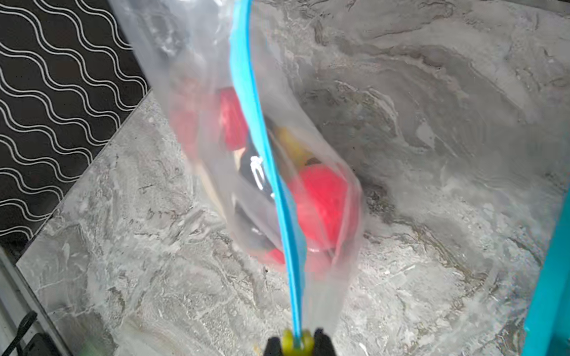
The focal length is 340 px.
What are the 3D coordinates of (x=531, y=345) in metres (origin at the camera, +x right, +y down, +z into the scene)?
(0.172, 0.109, 0.234)

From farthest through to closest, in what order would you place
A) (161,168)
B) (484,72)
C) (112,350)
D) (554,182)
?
(161,168) > (112,350) > (484,72) > (554,182)

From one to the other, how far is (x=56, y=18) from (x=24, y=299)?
408 mm

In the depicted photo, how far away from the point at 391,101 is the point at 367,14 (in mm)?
160

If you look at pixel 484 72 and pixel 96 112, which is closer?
pixel 484 72

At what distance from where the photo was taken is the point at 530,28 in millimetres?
421

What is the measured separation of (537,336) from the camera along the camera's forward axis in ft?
0.770

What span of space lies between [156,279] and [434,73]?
461mm

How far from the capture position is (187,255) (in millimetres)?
477

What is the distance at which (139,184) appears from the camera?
0.553 m

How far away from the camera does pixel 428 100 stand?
43.5cm

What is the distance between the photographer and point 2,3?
47.1cm

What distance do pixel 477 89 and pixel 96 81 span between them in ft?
2.013

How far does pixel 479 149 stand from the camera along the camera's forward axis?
392 mm

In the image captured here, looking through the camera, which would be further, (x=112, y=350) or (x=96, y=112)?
(x=96, y=112)

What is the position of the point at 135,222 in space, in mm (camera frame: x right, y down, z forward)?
(-225, 61, 528)

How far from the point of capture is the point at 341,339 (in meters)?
0.374

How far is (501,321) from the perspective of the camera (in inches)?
12.97

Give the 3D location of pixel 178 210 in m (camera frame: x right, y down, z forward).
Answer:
(-0.155, 0.044, 0.509)

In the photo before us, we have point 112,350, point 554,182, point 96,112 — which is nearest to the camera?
point 554,182

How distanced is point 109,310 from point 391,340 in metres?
0.377

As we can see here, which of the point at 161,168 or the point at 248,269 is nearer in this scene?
the point at 248,269

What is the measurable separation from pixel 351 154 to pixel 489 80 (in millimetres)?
195
